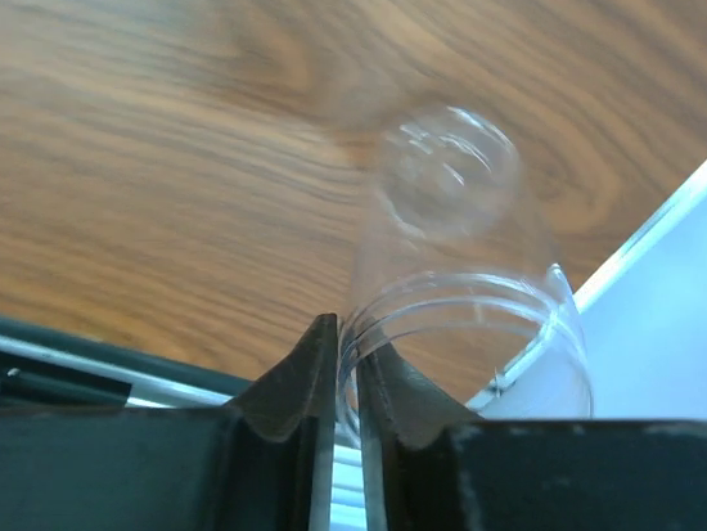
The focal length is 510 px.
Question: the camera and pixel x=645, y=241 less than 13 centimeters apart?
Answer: No

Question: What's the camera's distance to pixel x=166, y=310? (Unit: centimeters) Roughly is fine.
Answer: 26 centimeters

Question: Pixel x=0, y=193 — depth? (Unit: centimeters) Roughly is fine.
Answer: 21 centimeters

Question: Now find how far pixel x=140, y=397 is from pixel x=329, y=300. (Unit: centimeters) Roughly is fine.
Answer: 13 centimeters

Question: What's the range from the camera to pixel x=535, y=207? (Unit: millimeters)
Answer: 255 millimeters

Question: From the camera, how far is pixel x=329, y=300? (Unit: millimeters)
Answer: 275 millimeters

